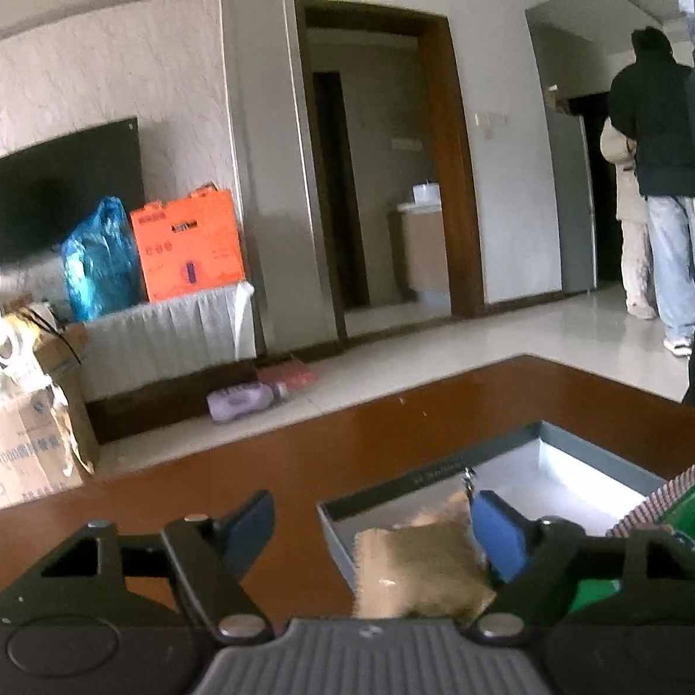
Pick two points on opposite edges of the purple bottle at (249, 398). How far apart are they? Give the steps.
True size ≈ 33.3 cm
Opposite edges: (209, 410), (285, 388)
Size in the image = √((285 − 209)² + (410 − 388)²) = 79 px
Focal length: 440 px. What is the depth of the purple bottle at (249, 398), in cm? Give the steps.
Distance from the camera = focal length × true size / size in the image = 440 × 33.3 / 79 = 185.5 cm
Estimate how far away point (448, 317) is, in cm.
299.0
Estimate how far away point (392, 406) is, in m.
0.482
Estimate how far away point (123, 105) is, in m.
1.569
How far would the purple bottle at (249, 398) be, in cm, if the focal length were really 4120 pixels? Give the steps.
Distance from the camera = focal length × true size / size in the image = 4120 × 33.3 / 79 = 1736.7 cm
